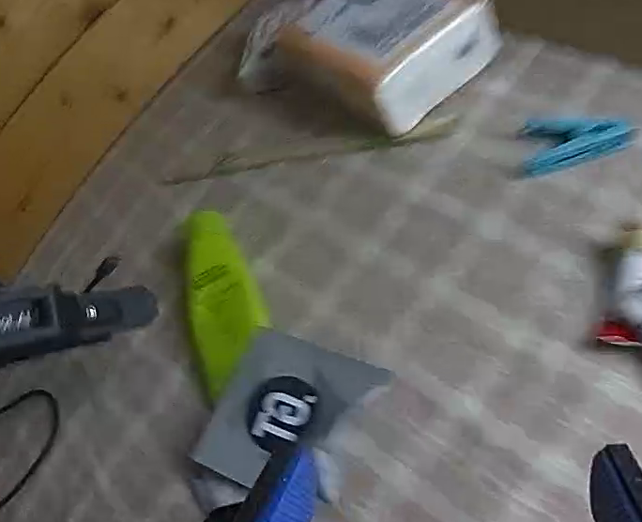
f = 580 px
measured depth of the grey pouch at (289, 405) (mm): 241
Euclidean distance pixel (80, 31) to the grey pouch at (289, 405) (mm): 339
pixel (328, 101) depth from viewpoint (mm): 352
sensor-to-pixel (252, 290) distance (mm): 284
direct distance pixel (328, 101)–pixel (477, 182) (mm): 125
pixel (477, 182) distance from viewpoint (mm): 270
pixel (80, 31) depth (from camera) (mm): 400
pixel (463, 99) distance from lens (mm): 302
